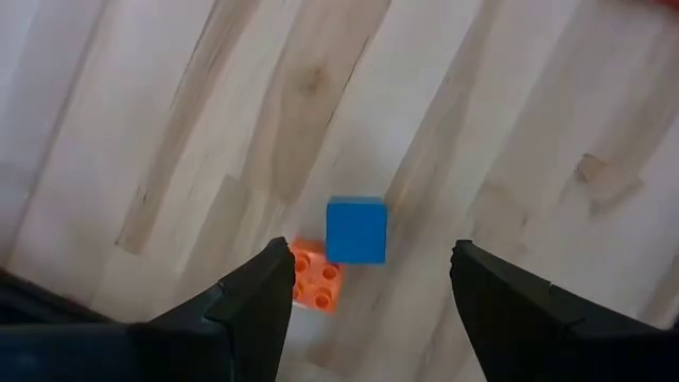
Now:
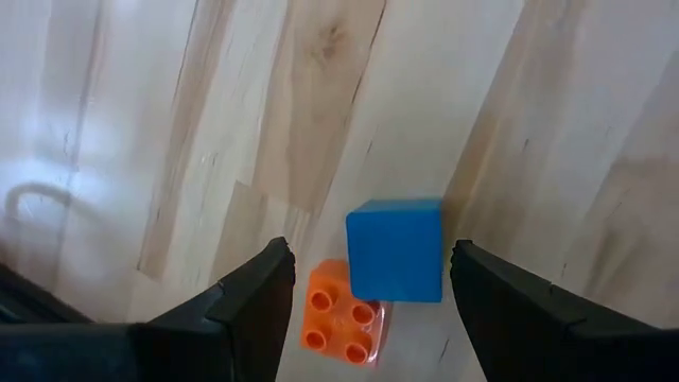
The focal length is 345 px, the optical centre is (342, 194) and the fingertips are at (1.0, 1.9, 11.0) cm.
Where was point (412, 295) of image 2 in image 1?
[366, 260]
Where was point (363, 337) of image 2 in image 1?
[328, 290]
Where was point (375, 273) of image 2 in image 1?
[344, 245]
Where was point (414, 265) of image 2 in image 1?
[369, 240]
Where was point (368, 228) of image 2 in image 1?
[341, 214]
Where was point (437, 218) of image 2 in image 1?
[386, 209]
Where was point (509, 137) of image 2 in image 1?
[426, 162]
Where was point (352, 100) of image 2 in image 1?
[326, 126]
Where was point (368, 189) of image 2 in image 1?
[331, 189]
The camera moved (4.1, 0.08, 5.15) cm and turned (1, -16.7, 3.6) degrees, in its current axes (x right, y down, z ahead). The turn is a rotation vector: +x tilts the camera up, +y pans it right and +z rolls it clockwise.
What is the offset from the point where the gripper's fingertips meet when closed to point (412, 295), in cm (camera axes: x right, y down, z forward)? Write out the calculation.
Match in image 1: (366, 260)
Lens distortion: small
Without the rotation = (366, 260) rotated by (-1, 16.7, -3.6) degrees = (477, 266)
Parallax in x = 477 - 412 = 65 px
Pixels from centre = 477 - 342 = 135 px
Depth = (focal length · move right - pixels from centre · move ahead) / parallax = (345 · 4.1 - 135 · 5.15) / 65 = (1414.5 - 695.25) / 65 = 719.25 / 65 = 11.1 cm
Right of the camera = (x - centre x) · depth / focal length = (412 - 342) · 11.1 / 345 = 2.3 cm
Down from the camera = (y - centre y) · depth / focal length = (295 - 194) · 11.1 / 345 = 3.2 cm
From the fingertips = (right, down, depth) - fingertips = (2.3, 3.2, 11.1) - (1.0, 1.9, 11.0) = (1.3, 1.3, 0.1) cm
Between the fingers? maybe
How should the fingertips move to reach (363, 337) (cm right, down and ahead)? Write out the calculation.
Match in image 1: (328, 290)
Lens distortion: small
Without the rotation = (328, 290) rotated by (-1, 16.7, -3.6) degrees = (437, 297)
Parallax in x = 437 - 363 = 74 px
Pixels from centre = 437 - 342 = 95 px
Depth = (focal length · move right - pixels from centre · move ahead) / parallax = (345 · 4.1 - 95 · 5.15) / 74 = (1414.5 - 489.25) / 74 = 925.25 / 74 = 12.5 cm
Right of the camera = (x - centre x) · depth / focal length = (363 - 342) · 12.5 / 345 = 0.8 cm
Down from the camera = (y - centre y) · depth / focal length = (337 - 194) · 12.5 / 345 = 5.2 cm
From the fingertips = (right, down, depth) - fingertips = (0.8, 5.2, 12.5) - (1.0, 1.9, 11.0) = (-0.2, 3.3, 1.5) cm
Between the fingers? no
